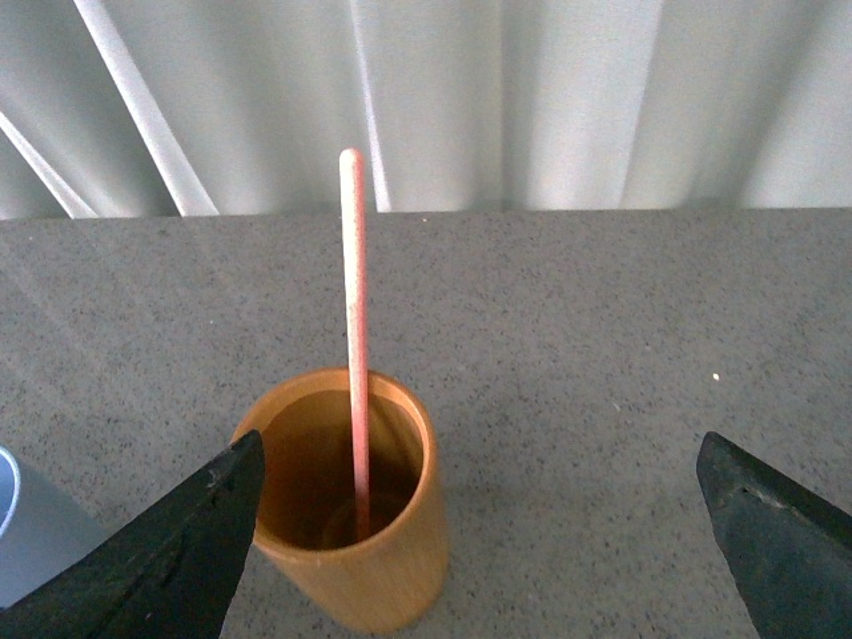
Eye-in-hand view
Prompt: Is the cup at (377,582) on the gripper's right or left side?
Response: left

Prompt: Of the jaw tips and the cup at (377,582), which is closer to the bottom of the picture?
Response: the cup at (377,582)

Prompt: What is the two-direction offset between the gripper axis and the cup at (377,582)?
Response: 0.027 m left / 0.117 m down

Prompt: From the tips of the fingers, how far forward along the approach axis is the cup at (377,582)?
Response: 0.050 m

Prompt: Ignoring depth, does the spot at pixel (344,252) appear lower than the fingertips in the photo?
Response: no

